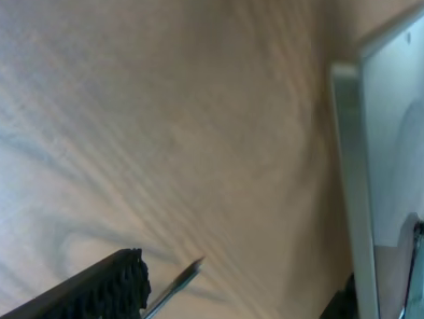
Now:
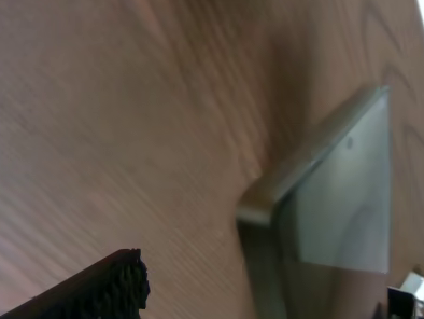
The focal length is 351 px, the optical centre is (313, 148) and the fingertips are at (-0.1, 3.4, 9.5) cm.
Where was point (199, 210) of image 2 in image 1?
[261, 151]
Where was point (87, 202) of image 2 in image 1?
[169, 133]
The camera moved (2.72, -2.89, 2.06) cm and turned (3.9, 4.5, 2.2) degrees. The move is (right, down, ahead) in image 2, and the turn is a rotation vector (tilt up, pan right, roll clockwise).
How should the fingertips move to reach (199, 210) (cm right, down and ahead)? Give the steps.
Same point in image 1: (261, 151)
Lens distortion: small
Without the rotation = (261, 151) rotated by (-3.9, -4.5, -2.2) degrees = (233, 178)
Parallax in x = 233 - 199 = 34 px
Pixels from centre = 233 - 313 = -80 px
Depth = (focal length × move right - pixels from centre × move ahead) / parallax = (351 × 2.72 - (-80) × 2.06) / 34 = (954.72 - (-164.8)) / 34 = 1119.52 / 34 = 32.9 cm
Right of the camera = (x - centre x) × depth / focal length = (199 - 313) × 32.9 / 351 = -10.7 cm
Down from the camera = (y - centre y) × depth / focal length = (210 - 148) × 32.9 / 351 = 5.8 cm
Offset = (right, down, depth) - fingertips = (-10.7, 5.8, 32.9) - (-0.1, 3.4, 9.5) = (-10.6, 2.4, 23.4) cm
If I closed now, would that point be between the fingertips? no
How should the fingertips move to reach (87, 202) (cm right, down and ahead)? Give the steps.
Same point in image 1: (169, 133)
Lens distortion: small
Without the rotation = (169, 133) rotated by (-3.9, -4.5, -2.2) degrees = (136, 163)
Parallax in x = 136 - 87 = 49 px
Pixels from centre = 136 - 313 = -177 px
Depth = (focal length × move right - pixels from centre × move ahead) / parallax = (351 × 2.72 - (-177) × 2.06) / 49 = (954.72 - (-364.62)) / 49 = 1319.34 / 49 = 26.9 cm
Right of the camera ≈ -17.5 cm
Down from the camera ≈ 4.1 cm
Offset = (right, down, depth) - fingertips = (-17.5, 4.1, 26.9) - (-0.1, 3.4, 9.5) = (-17.4, 0.7, 17.4) cm
If I closed now, would that point be between the fingertips? no
